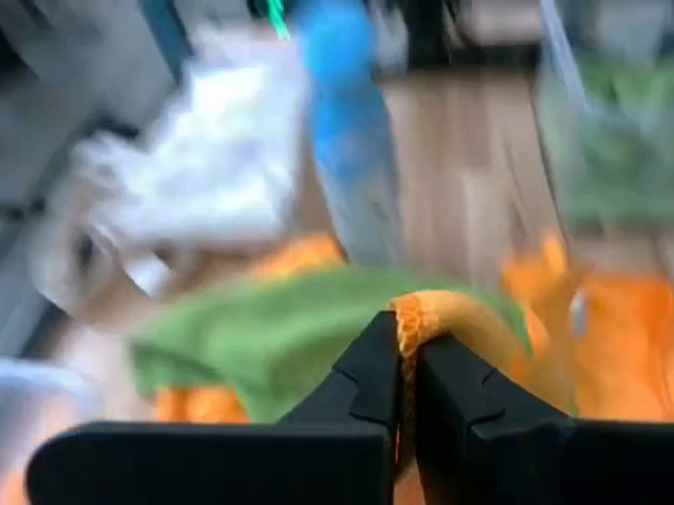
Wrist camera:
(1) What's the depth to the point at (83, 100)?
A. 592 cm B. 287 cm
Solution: B. 287 cm
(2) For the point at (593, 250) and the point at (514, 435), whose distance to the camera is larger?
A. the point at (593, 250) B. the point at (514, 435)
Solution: A. the point at (593, 250)
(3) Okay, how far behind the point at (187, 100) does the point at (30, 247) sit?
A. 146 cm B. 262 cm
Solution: A. 146 cm
